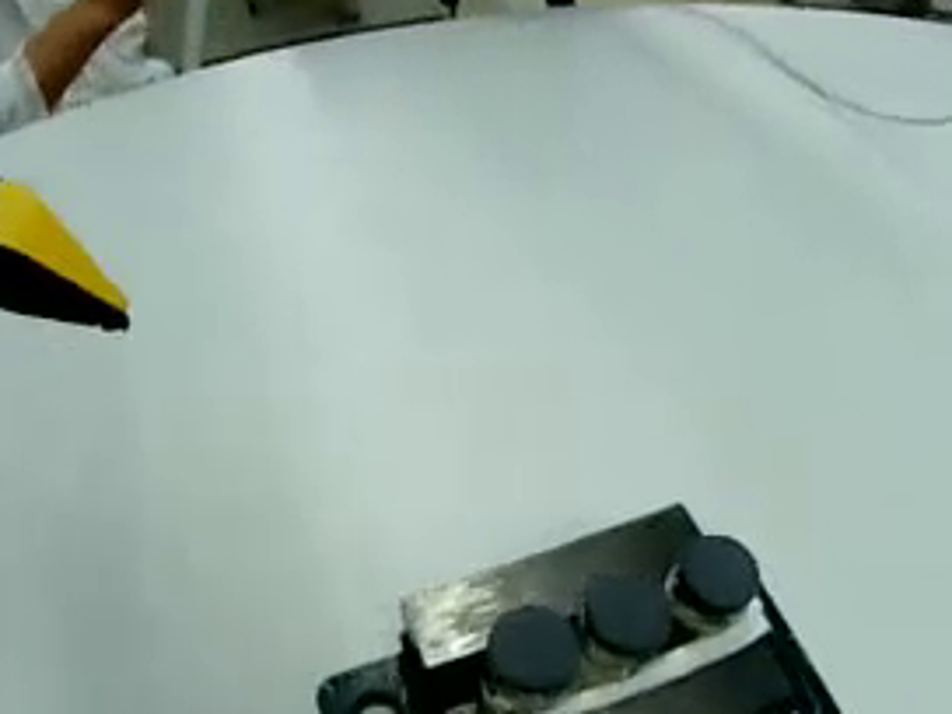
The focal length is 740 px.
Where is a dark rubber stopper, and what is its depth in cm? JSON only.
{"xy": [533, 656], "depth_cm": 14.3}
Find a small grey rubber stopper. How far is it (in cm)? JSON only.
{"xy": [719, 579], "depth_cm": 15.2}
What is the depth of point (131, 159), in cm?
41.8
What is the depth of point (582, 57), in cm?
49.5
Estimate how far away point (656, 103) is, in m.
0.443
